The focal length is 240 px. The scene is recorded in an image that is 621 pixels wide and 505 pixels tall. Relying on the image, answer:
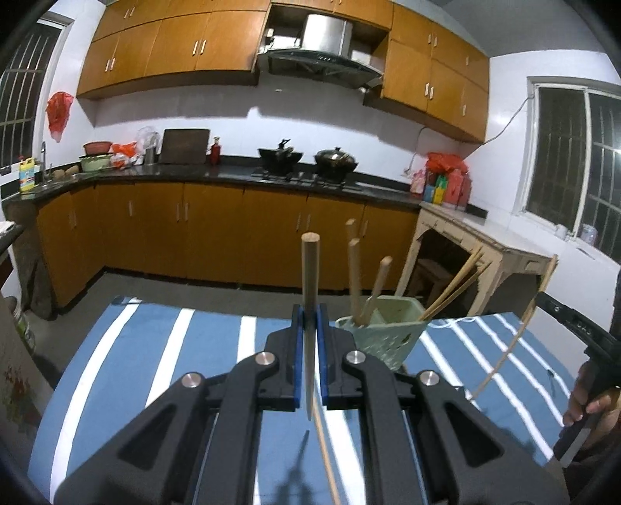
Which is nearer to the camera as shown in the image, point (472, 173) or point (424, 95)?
point (424, 95)

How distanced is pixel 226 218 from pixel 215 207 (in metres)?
0.10

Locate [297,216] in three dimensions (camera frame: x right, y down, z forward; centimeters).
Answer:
(-7.7, -22.6, 143.8)

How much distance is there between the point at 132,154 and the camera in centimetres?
145.8

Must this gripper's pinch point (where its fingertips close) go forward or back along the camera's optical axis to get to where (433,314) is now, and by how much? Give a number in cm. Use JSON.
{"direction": "forward", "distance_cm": 17.3}

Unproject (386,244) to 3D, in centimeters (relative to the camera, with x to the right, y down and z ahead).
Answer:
(53.5, -6.4, 160.7)

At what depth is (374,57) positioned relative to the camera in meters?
1.42

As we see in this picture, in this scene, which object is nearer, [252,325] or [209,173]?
[252,325]

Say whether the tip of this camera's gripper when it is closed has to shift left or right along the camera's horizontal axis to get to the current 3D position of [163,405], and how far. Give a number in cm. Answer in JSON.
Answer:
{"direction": "left", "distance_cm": 4.1}

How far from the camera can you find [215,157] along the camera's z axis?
5.401 ft

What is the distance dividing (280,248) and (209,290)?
0.57 m

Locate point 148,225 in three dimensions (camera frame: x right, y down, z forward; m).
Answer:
(-1.058, -0.182, 1.293)

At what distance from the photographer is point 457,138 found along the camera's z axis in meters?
1.80

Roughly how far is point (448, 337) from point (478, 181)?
75.22 inches

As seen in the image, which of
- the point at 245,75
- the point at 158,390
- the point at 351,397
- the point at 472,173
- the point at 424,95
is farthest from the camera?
the point at 472,173

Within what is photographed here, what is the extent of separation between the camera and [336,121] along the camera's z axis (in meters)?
1.73

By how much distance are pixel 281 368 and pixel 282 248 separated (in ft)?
4.76

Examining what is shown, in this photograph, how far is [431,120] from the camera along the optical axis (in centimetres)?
158.6

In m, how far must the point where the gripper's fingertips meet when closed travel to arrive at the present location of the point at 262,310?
1.39

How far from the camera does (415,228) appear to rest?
5.207 feet

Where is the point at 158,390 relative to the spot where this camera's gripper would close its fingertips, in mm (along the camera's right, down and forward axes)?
(-225, 170, 128)

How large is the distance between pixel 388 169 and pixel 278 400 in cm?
216.1

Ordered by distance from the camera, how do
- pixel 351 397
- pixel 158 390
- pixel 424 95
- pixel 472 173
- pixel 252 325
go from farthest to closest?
pixel 472 173 > pixel 424 95 > pixel 252 325 > pixel 158 390 > pixel 351 397

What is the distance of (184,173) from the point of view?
4.217 feet

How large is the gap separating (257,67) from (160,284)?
5.554 ft

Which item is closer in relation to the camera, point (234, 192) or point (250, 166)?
point (234, 192)

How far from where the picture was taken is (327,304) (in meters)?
1.62
